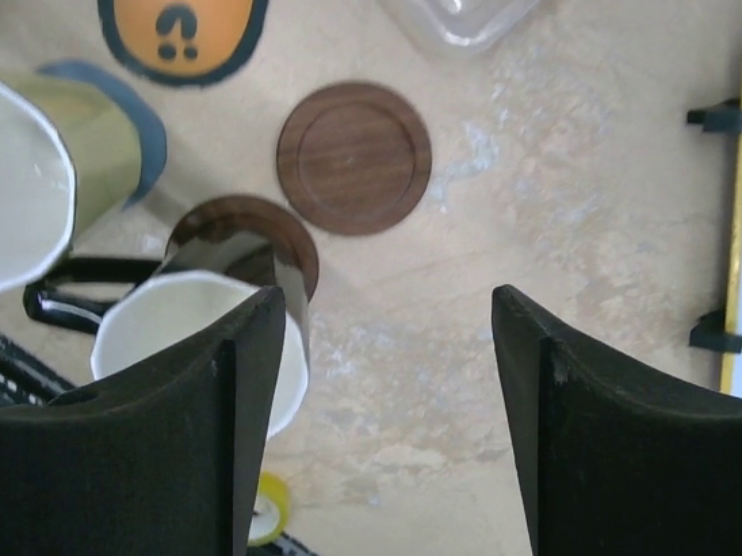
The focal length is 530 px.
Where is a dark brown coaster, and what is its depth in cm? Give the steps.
Pixel: (354, 146)
Endpoints: (276, 158), (431, 158)
Size in pixels = 431 − 276 = 155 px
True size ≈ 9.0 cm
Distance from the camera = focal length × true size / size in pixels = 530 × 9.0 / 155 = 30.8 cm
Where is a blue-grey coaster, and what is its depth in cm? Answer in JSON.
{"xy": [144, 117], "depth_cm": 29.1}
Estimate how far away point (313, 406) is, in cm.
35.7
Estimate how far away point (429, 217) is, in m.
0.33
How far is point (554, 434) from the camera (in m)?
0.09
